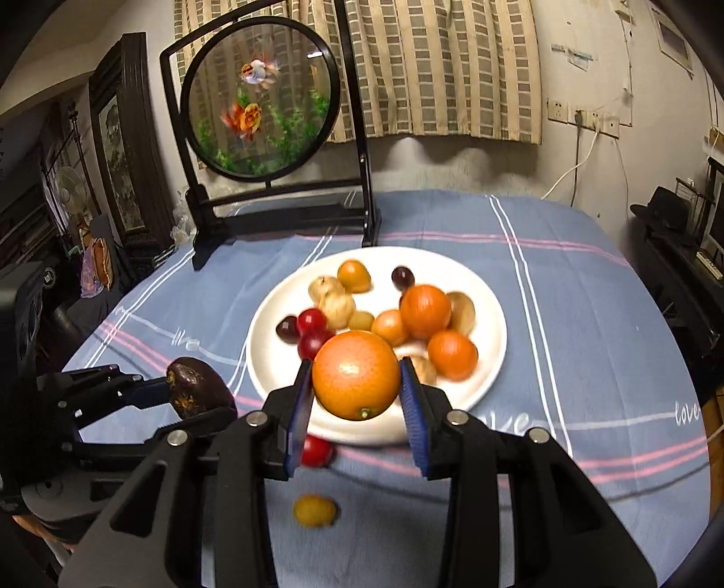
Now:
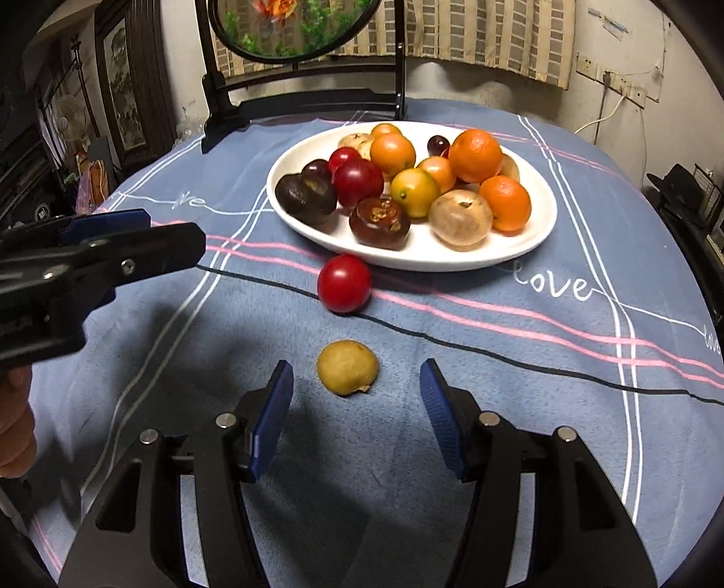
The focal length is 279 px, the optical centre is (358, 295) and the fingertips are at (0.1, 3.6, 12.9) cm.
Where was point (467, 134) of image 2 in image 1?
[414, 294]
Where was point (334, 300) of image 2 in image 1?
[305, 462]
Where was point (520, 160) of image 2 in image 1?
[477, 286]
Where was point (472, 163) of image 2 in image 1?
[420, 325]
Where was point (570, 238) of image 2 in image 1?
[525, 361]
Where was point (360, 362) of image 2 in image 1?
[323, 510]
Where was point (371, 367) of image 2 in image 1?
[331, 512]
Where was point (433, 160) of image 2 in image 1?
[388, 314]
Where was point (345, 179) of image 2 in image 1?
[308, 353]
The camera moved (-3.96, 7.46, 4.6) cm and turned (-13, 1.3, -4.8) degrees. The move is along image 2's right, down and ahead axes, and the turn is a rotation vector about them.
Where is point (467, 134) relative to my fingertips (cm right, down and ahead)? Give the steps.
Same point in image 1: (414, 294)
Lens distortion: too large to triangulate
Estimated depth ≈ 17.7 cm
Right of the camera ≈ 8.4 cm
Down from the camera ≈ -12.4 cm
Offset = (right, down, depth) - fingertips = (8.4, -12.4, 17.7) - (0.1, 3.6, 12.9) = (8.3, -16.0, 4.8) cm
Between the fingers? no
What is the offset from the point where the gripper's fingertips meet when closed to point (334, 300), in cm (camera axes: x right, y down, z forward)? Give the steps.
Same point in image 1: (305, 462)
Lens distortion: too large to triangulate
Estimated depth ≈ 15.3 cm
Right of the camera = (x - centre x) × depth / focal length = (334 - 358) × 15.3 / 279 = -1.3 cm
Down from the camera = (y - centre y) × depth / focal length = (300 - 295) × 15.3 / 279 = 0.3 cm
Offset = (right, down, depth) - fingertips = (-1.3, 0.3, 15.3) - (0.1, 3.6, 12.9) = (-1.4, -3.3, 2.4) cm
Between the fingers? no
